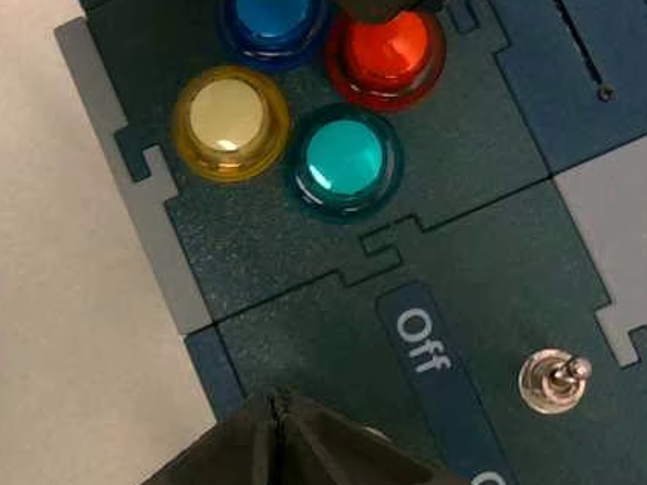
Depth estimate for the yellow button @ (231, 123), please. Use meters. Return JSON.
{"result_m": 0.175}
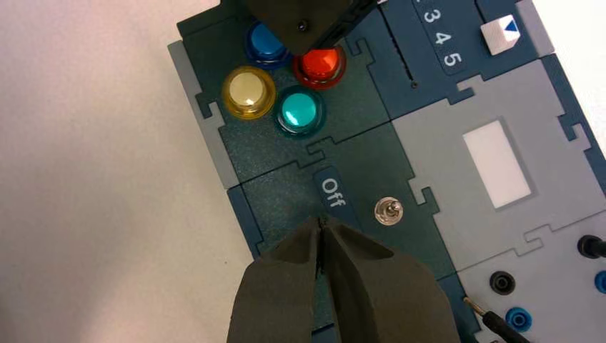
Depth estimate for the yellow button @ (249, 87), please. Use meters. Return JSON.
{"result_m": 0.178}
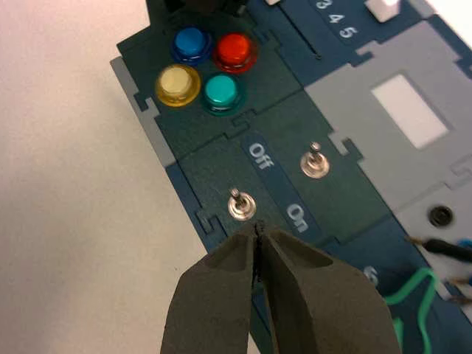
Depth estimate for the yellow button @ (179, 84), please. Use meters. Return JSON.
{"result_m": 0.216}
